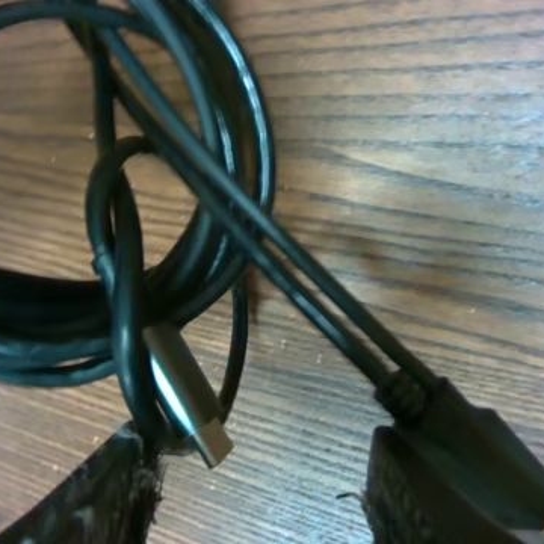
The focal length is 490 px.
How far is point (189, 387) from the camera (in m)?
0.086
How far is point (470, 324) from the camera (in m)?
0.143
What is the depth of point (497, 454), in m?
0.089
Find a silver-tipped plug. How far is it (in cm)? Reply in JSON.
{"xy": [188, 398], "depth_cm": 8.5}
